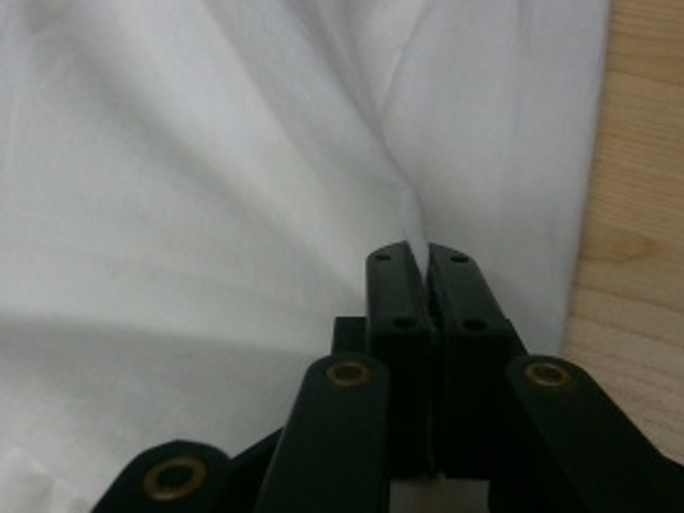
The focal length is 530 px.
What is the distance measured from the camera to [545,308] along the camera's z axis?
94mm

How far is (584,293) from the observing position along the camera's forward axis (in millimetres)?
104

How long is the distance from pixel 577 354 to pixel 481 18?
0.094 metres

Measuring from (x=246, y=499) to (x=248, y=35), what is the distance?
119 millimetres

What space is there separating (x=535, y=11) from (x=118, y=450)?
14.6 cm

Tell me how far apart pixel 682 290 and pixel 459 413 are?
0.068 meters

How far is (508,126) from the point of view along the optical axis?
117 mm

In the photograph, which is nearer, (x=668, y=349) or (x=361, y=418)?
(x=361, y=418)

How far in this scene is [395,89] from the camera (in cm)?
13.2

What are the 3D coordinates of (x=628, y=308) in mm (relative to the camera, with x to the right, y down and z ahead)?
(61, 11, 110)

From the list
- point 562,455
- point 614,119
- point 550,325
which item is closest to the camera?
point 562,455

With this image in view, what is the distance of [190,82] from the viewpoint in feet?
0.453

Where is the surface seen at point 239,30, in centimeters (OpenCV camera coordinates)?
(-2.7, -6.0, 14.4)

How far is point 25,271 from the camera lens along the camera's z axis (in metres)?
0.111

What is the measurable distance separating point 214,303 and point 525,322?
0.187ft

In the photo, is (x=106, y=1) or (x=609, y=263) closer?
(x=609, y=263)

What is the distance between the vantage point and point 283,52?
138 mm

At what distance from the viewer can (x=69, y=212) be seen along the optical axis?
11.9 centimetres

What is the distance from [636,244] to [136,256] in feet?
0.354

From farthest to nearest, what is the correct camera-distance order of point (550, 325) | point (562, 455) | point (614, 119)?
point (614, 119) > point (550, 325) > point (562, 455)

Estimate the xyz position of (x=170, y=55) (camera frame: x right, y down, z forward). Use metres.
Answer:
(-0.046, -0.054, 0.145)

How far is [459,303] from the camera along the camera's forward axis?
0.079 meters

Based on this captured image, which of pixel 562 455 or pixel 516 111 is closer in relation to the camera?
pixel 562 455
